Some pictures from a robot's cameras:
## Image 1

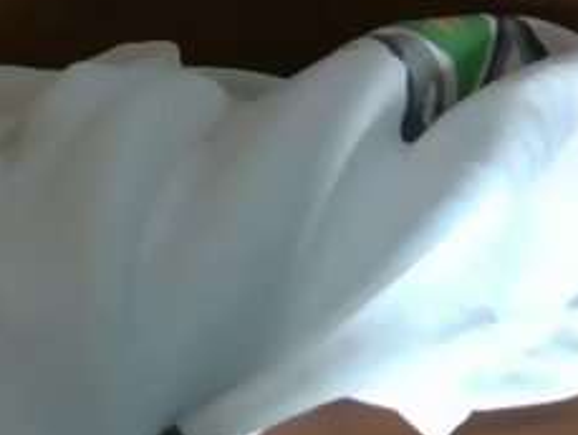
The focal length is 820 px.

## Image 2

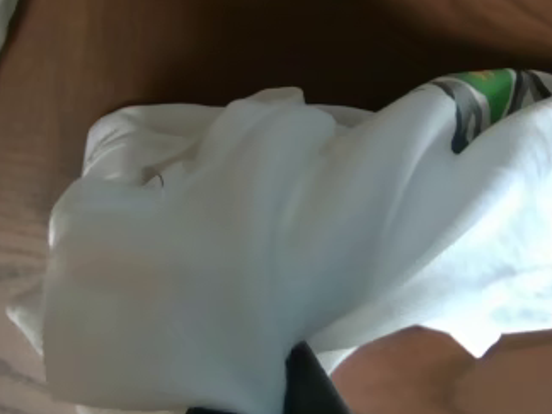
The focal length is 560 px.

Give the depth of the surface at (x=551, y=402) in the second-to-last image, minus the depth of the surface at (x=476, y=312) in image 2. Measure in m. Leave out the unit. 0.075
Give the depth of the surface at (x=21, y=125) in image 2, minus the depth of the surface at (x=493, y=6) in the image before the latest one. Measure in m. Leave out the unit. -0.077
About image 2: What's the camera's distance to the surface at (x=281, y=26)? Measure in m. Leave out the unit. 0.305
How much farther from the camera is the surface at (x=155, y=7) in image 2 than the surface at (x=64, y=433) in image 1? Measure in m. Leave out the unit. 0.203
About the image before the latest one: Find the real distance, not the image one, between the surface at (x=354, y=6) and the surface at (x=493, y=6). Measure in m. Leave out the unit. 0.063
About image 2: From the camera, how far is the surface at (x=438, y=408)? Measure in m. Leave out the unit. 0.349
